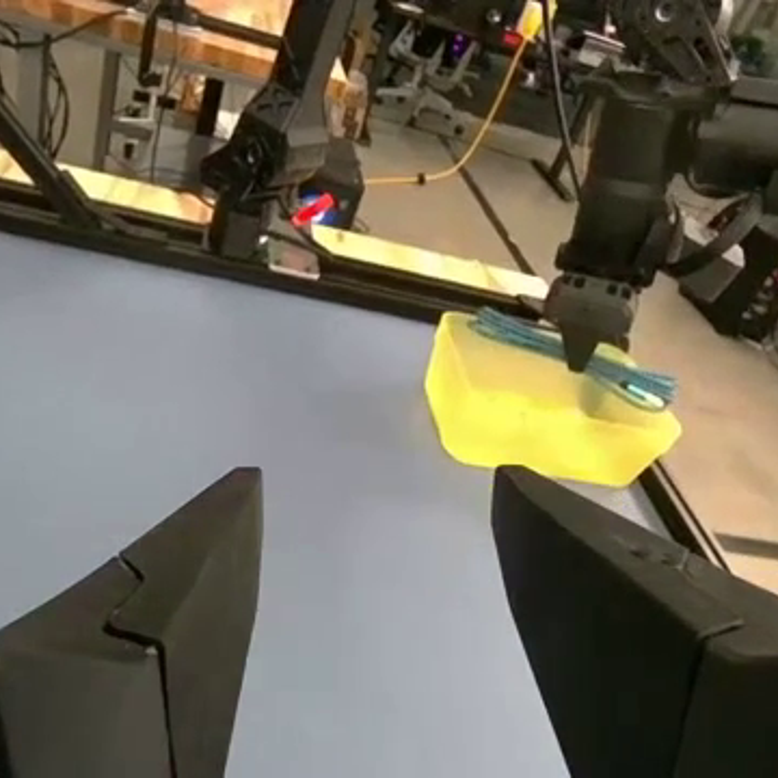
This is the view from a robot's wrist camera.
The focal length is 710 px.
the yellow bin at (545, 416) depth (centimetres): 51.3
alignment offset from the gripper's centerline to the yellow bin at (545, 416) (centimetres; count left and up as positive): (-15.0, -14.7)
